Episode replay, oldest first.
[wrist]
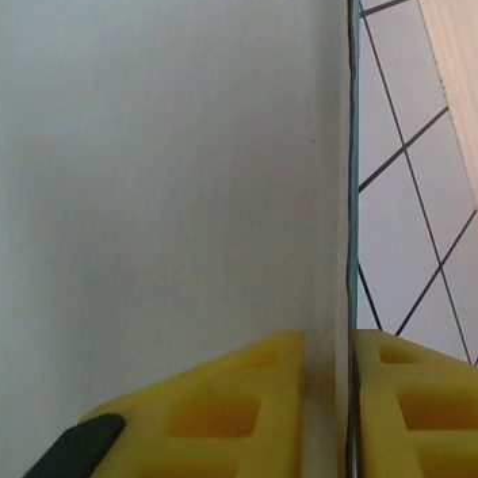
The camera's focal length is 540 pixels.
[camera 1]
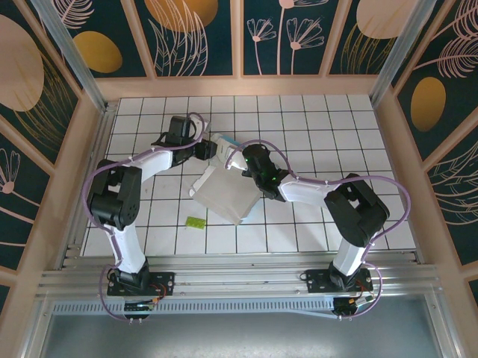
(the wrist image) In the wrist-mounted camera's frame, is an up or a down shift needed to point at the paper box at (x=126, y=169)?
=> Up.
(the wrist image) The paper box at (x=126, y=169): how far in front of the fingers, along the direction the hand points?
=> 0.040 metres.
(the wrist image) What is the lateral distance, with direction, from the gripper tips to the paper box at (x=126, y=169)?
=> Left 0.045 metres.
